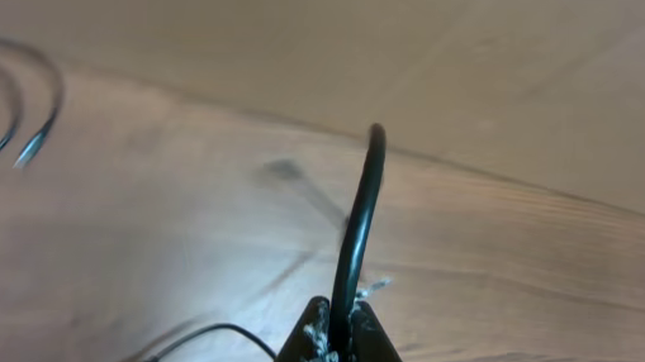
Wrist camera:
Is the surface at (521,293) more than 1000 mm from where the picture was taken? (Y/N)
N

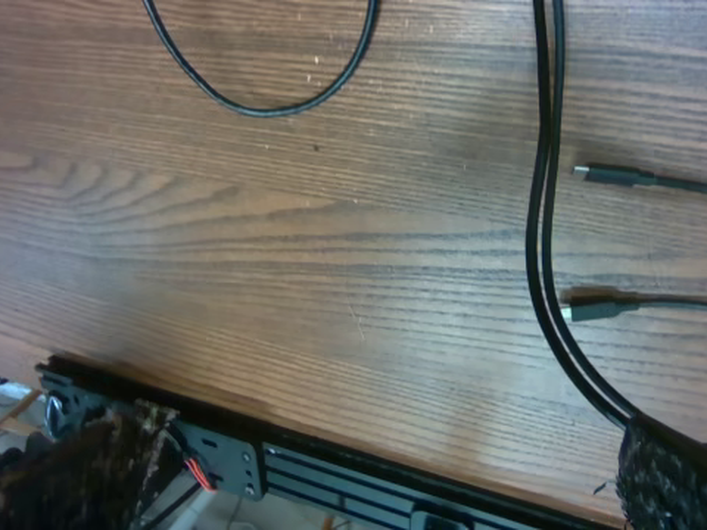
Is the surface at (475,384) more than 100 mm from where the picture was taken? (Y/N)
Y

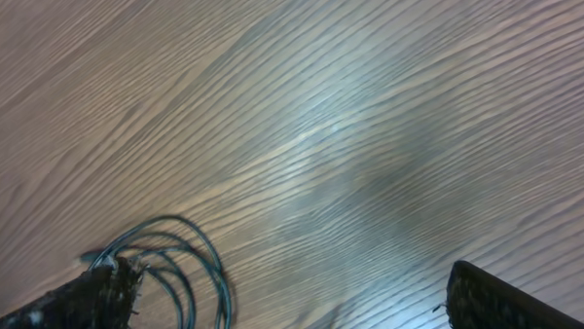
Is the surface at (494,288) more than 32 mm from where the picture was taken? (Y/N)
Y

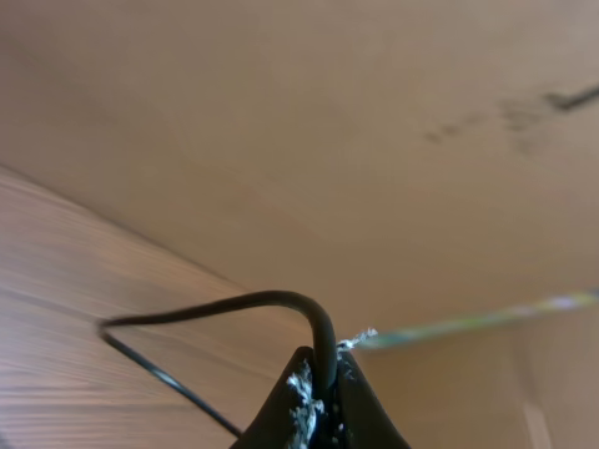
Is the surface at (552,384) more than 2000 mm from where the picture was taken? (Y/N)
N

